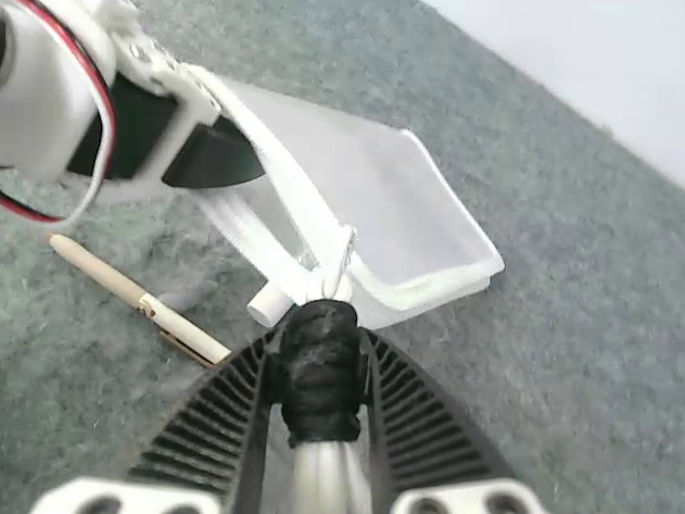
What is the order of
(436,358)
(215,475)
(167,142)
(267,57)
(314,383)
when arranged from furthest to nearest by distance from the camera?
(267,57) > (436,358) > (167,142) > (314,383) > (215,475)

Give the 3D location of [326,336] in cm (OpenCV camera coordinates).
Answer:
(-0.4, 1.9, 11.7)

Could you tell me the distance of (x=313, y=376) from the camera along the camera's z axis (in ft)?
0.364

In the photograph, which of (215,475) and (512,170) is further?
(512,170)

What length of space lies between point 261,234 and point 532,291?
23.9 centimetres

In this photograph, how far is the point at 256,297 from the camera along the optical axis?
0.289 m

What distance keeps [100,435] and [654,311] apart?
0.375 metres

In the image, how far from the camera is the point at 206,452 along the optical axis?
0.084m

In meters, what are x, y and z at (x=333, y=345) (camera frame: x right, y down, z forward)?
(-0.002, 0.021, 0.116)

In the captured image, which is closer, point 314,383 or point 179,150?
point 314,383

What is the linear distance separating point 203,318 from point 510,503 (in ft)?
0.788

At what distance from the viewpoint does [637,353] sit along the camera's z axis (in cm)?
34.1

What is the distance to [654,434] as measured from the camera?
0.314m

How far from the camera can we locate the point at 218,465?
0.083 m

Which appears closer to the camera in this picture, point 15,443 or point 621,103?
point 15,443

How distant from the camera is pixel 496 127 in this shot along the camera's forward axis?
41.3cm

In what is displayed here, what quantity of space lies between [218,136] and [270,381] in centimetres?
7.9

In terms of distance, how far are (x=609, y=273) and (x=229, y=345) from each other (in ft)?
0.932

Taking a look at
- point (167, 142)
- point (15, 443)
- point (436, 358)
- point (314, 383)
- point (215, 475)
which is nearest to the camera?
point (215, 475)

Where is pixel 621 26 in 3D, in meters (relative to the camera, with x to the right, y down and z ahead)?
(0.227, -0.187, 0.393)

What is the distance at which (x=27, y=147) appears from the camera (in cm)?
13.2

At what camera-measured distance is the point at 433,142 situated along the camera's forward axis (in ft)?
1.276
